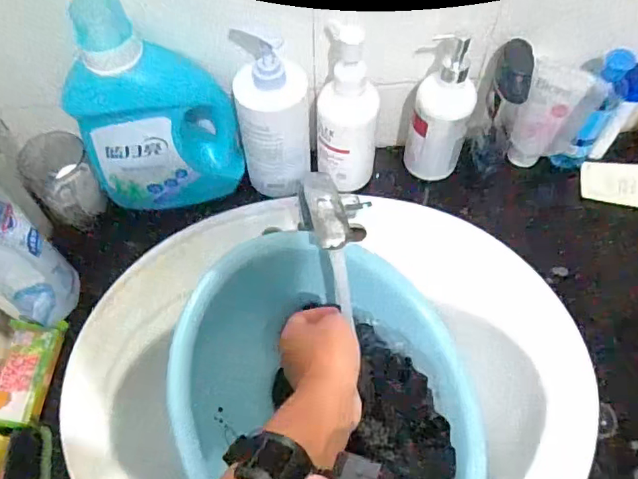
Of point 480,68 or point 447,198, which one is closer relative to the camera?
point 480,68

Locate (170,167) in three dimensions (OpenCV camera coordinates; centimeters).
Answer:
(-17.2, -8.3, 60.8)

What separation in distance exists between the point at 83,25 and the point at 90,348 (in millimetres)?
328

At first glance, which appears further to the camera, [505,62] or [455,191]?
[455,191]

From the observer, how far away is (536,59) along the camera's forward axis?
615 millimetres

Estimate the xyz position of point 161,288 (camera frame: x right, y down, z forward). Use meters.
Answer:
(-0.180, 0.055, 0.596)

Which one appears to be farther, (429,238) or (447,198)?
(447,198)

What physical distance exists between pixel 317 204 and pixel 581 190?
39.6 cm

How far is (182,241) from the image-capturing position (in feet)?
2.002

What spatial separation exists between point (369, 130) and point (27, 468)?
1.657 ft

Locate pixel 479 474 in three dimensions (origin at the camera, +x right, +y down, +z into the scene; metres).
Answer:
(0.157, 0.230, 0.529)

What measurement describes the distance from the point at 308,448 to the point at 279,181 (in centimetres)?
37.1

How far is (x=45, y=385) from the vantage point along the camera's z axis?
0.545 metres

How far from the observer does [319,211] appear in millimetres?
506

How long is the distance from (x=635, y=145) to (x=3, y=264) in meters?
0.764

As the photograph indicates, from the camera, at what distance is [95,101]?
21.49 inches

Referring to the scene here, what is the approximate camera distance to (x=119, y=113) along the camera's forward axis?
56.8cm

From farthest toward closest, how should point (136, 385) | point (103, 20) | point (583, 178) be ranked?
point (583, 178) > point (136, 385) > point (103, 20)

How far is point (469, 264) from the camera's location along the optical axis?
0.640 meters

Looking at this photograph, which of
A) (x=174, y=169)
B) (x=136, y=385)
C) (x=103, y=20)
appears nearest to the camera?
(x=103, y=20)

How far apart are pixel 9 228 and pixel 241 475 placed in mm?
345

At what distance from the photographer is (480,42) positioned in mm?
602

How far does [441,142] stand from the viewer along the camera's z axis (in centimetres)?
64.1
